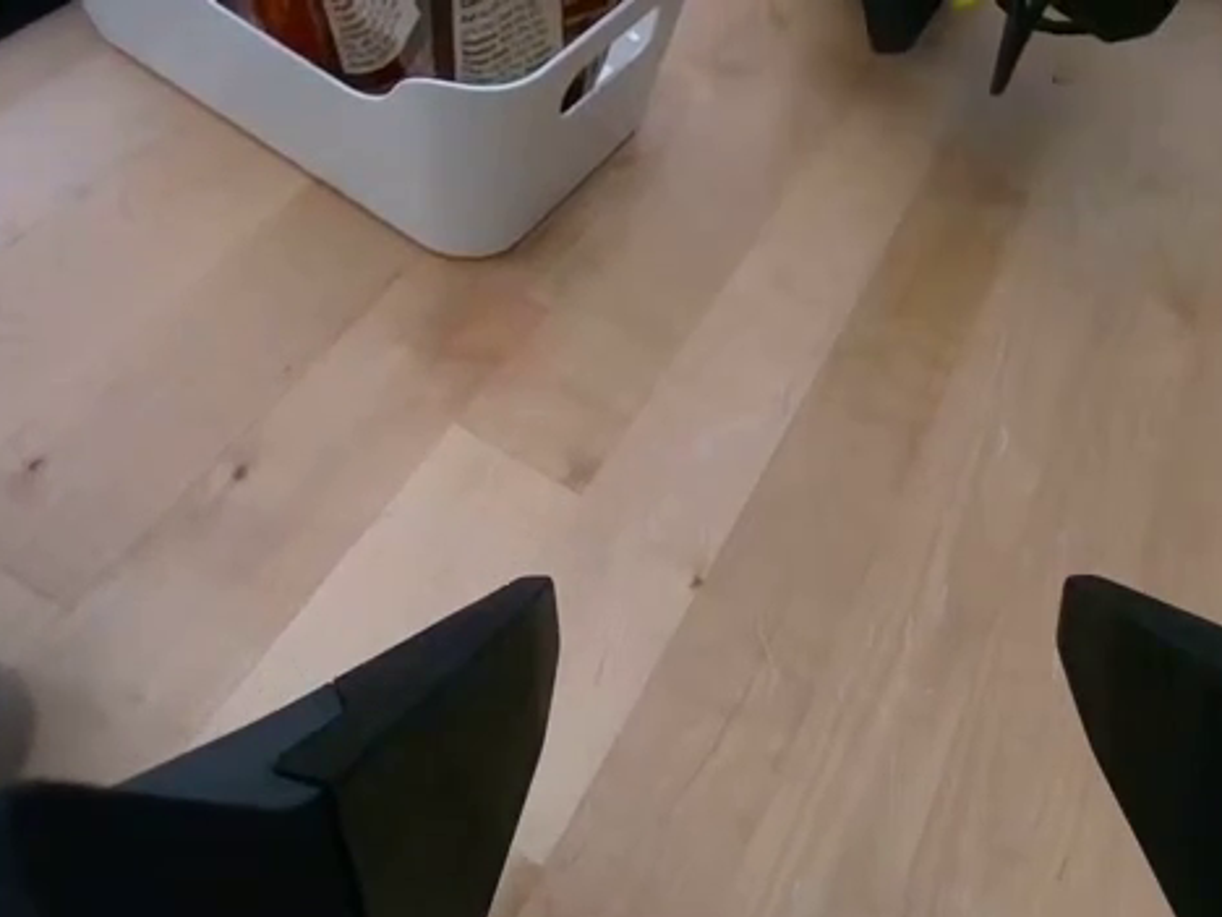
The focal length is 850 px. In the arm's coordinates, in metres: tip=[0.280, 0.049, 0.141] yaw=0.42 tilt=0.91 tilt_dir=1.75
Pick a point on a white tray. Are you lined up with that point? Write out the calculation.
White tray: at (460, 158)
Where the gripper would land, going straight down: (613, 806)
Offset right in the image ≈ -0.065 m
Offset up in the image ≈ 0.170 m
Image right, in the arm's axes = (cos(yaw), sin(yaw)) = (cos(0.42), sin(0.42)) = (0.913, 0.408)
Image up, in the arm's axes = (-sin(yaw), cos(yaw)) = (-0.408, 0.913)
Move = offset right × image right + offset up × image up = -0.065 × (0.913, 0.408) + 0.170 × (-0.408, 0.913) = (-0.129, 0.129) m
Goal = tip + move = (0.280, 0.049) + (-0.129, 0.129) = (0.151, 0.178) m
Distance to move = √((-0.129)² + 0.129²) = 0.182 m
Lined up (within 0.02 m)? 0.182 ≥ 0.02, so no
